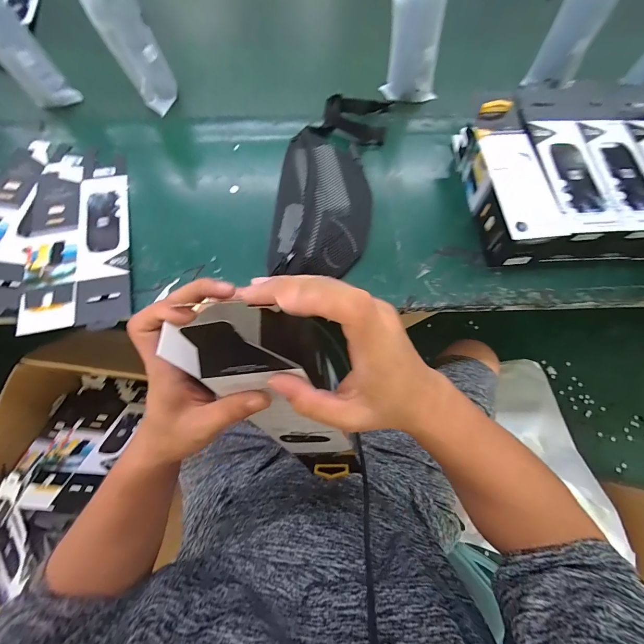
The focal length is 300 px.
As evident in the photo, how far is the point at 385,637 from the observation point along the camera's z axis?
0.227 m

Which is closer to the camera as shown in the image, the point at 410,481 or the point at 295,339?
the point at 295,339

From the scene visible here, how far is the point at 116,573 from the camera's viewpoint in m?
0.278

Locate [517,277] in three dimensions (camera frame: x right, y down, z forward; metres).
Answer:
(0.298, -0.068, 0.459)

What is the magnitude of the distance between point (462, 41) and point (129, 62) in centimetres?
60.9

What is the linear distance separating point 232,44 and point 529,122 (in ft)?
4.436

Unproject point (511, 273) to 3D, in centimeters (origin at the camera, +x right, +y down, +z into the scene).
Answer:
(29.0, -7.5, 46.1)

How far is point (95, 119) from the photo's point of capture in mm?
645

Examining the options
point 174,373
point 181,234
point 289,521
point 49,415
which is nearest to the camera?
point 174,373

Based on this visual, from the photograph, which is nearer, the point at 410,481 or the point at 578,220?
the point at 578,220

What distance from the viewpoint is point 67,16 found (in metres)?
0.703

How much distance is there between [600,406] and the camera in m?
1.128

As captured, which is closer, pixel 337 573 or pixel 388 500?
pixel 337 573

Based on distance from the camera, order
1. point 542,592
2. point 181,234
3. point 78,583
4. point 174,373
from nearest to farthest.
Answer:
1. point 174,373
2. point 542,592
3. point 78,583
4. point 181,234

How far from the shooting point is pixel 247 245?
487 millimetres

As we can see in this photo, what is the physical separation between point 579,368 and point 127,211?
1.522m

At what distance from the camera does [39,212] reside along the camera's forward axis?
0.492 metres

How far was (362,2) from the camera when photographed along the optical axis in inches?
57.59

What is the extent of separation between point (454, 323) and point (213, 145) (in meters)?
1.077

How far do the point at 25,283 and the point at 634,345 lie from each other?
1.841 m

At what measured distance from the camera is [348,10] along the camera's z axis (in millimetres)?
1487

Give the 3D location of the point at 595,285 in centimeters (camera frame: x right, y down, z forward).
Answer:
(41.3, -5.6, 45.5)

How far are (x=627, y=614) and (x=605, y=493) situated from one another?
33.19 inches
